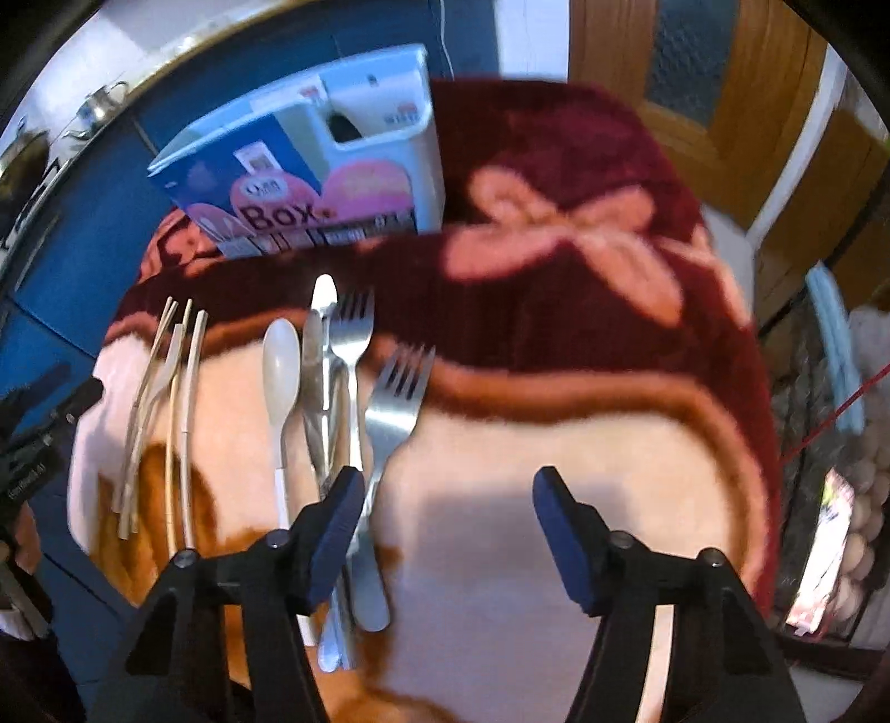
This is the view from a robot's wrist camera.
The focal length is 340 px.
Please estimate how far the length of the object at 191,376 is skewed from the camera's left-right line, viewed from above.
82 degrees

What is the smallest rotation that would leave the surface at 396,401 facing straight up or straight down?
2 degrees

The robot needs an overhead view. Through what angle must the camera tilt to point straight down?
26 degrees

